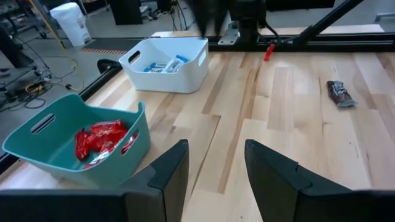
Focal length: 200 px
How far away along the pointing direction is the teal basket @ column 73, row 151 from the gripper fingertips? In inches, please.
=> roughly 9.0 in
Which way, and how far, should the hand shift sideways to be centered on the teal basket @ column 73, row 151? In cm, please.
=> 24.8 cm left
